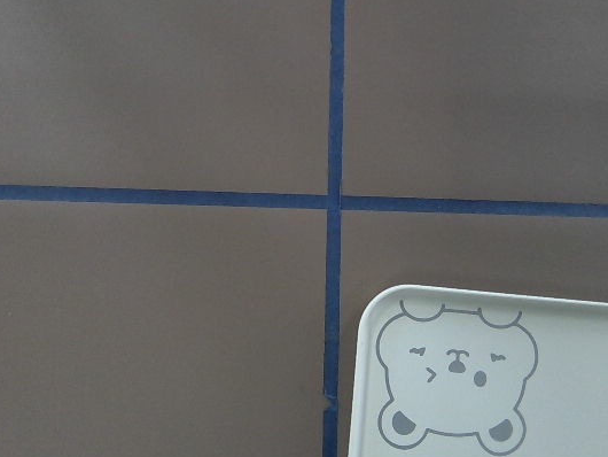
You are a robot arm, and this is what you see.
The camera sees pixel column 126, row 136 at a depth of 370 millimeters.
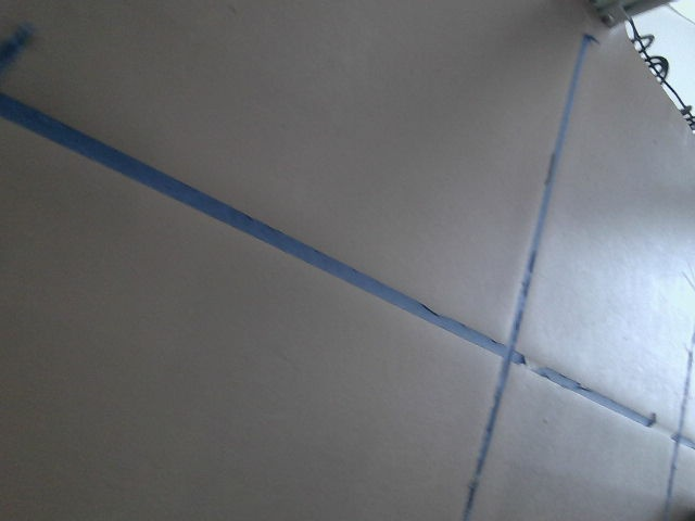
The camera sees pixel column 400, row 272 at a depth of 353 millimeters.
